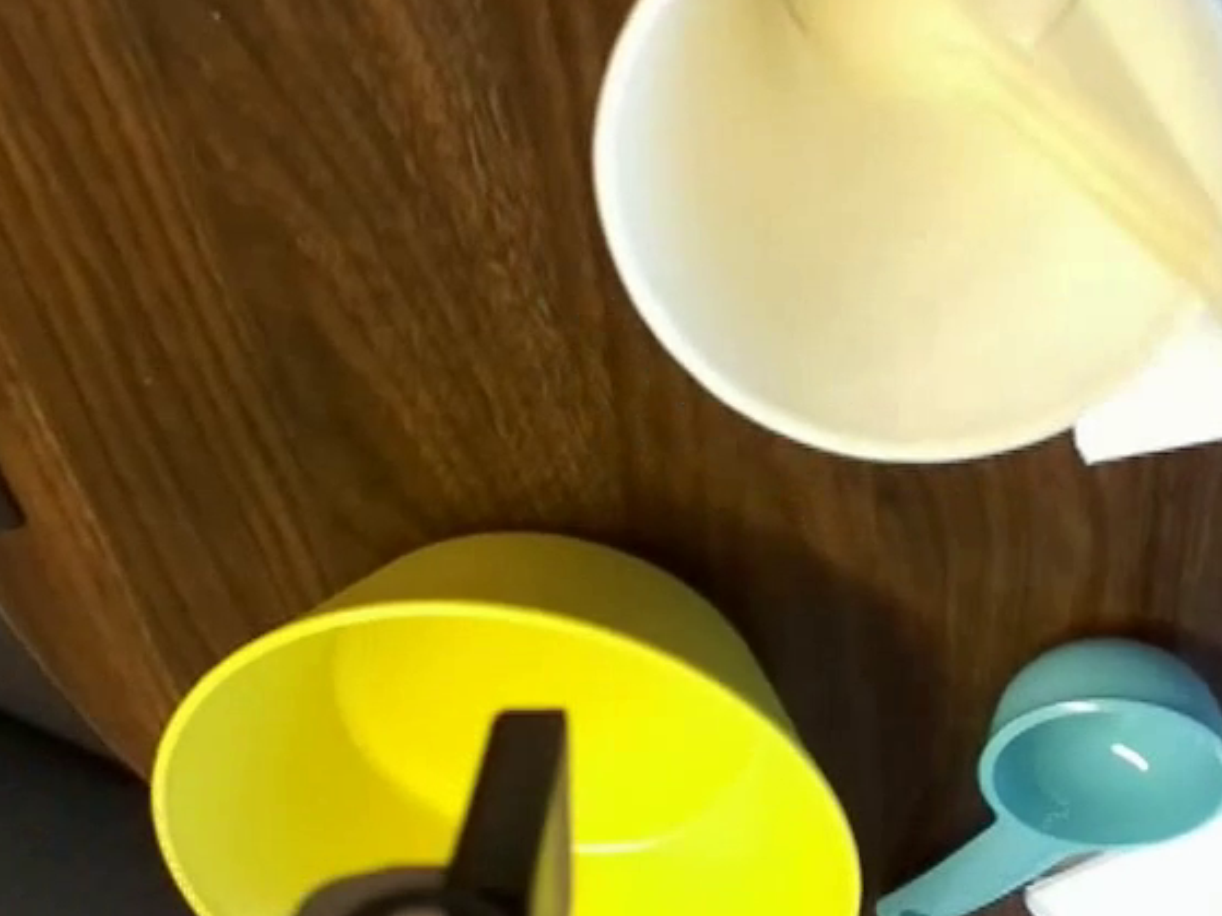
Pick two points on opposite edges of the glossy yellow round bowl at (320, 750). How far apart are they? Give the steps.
True span ≈ 15.9 cm
Edges: (175, 718), (839, 812)
Span in pixels = √((839 − 175)² + (812 − 718)²) = 671 px
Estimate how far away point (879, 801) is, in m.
0.462
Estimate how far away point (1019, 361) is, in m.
0.245
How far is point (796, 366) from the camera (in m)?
0.244
